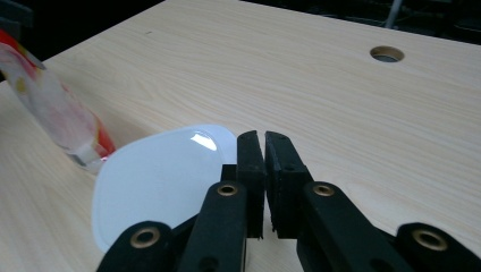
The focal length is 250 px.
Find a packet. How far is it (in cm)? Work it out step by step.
Position in the image: (74, 127)
Opposite edges: (34, 116), (64, 85)
Apparent size = sqrt((64 - 34)**2 + (116 - 85)**2) = 43 px
True size ~ 3.5 cm
Distance from the camera = focal length * true size / apparent size = 250 * 3.5 / 43 = 20.3 cm
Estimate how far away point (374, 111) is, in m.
0.310
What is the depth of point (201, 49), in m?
0.453
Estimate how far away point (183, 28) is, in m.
0.516
